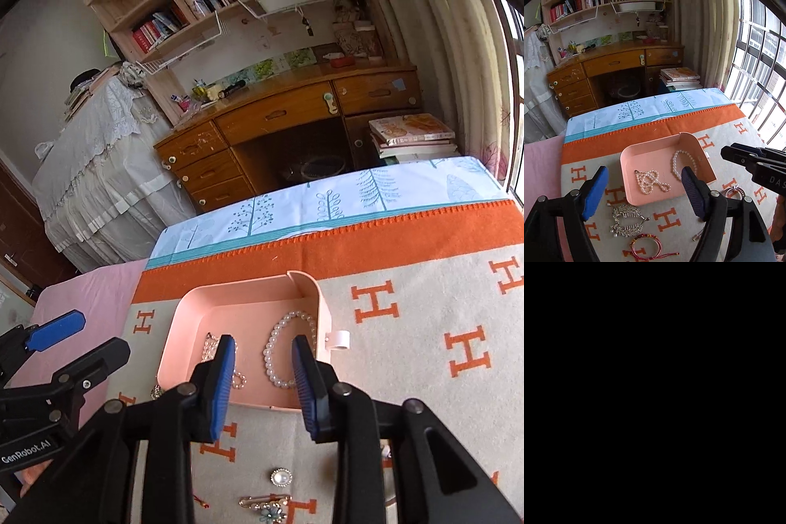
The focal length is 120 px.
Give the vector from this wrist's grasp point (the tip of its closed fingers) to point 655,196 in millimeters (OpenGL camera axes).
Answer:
(15, -96, -108)

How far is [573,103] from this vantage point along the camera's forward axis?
96.0 centimetres

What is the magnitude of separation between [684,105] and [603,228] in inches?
17.24

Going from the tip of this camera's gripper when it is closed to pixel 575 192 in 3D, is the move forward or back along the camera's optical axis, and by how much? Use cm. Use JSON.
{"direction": "back", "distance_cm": 6.0}

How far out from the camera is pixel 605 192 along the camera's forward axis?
0.238 meters

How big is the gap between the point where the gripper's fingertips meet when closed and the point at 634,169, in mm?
159

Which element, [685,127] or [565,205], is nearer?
[565,205]

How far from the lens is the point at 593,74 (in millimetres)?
840

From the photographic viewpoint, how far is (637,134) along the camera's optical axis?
0.343m

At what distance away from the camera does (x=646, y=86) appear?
43.05 inches

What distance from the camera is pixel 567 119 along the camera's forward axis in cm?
114.0

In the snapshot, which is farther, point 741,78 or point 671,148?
point 741,78

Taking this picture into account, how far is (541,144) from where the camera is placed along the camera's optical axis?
0.446 metres

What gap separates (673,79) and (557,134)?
119.4 cm

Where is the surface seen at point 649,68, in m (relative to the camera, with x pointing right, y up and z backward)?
(-0.033, 0.527, -0.948)

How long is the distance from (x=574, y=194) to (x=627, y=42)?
129.6 centimetres

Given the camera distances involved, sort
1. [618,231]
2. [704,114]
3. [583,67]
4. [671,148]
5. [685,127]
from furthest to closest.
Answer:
[583,67] > [704,114] > [685,127] > [671,148] > [618,231]

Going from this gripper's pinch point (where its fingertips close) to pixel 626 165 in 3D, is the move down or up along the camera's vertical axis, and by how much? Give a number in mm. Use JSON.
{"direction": "down", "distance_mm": 39}

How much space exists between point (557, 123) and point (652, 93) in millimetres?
995

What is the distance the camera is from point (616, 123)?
37.0 centimetres

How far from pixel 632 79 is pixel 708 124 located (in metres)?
1.169

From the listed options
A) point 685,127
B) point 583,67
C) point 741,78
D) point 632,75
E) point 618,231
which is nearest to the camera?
point 618,231

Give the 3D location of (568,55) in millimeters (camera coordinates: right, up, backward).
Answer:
(-843, 790, -848)

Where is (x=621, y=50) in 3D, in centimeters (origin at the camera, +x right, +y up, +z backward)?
(-23.5, 61.3, -77.0)

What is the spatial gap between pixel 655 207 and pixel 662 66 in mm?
1031

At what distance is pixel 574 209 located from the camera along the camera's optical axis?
0.053m

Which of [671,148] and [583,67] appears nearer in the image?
[671,148]
